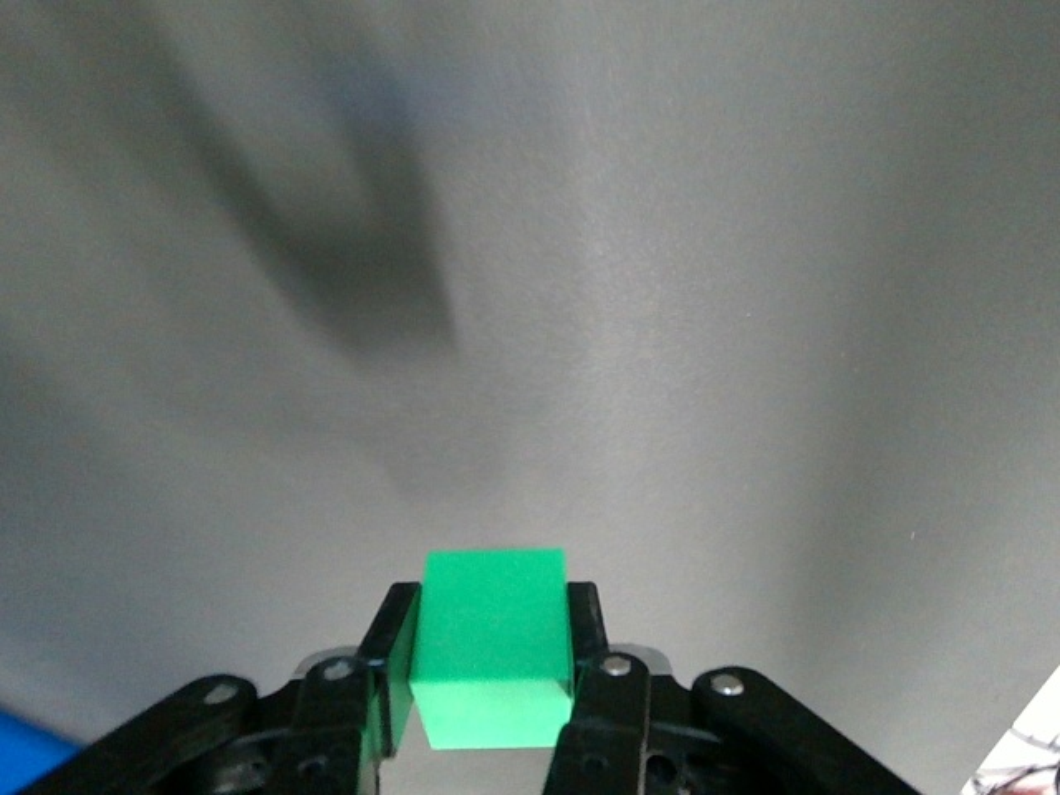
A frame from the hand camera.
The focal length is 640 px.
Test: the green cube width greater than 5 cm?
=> no
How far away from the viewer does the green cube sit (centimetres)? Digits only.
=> 13.4
